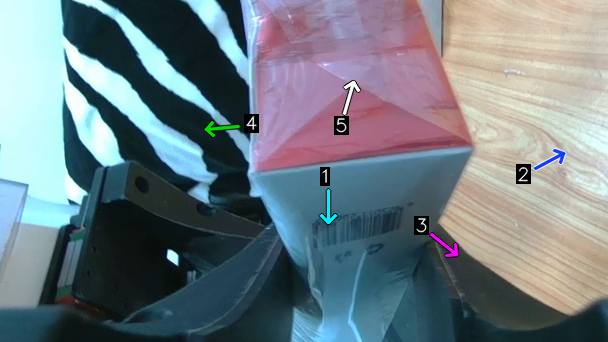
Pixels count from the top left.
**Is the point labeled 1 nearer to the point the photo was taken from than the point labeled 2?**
yes

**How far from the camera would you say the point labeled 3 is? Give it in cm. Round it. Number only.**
11

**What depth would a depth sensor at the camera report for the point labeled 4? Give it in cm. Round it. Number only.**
58

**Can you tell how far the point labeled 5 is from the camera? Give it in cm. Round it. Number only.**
8

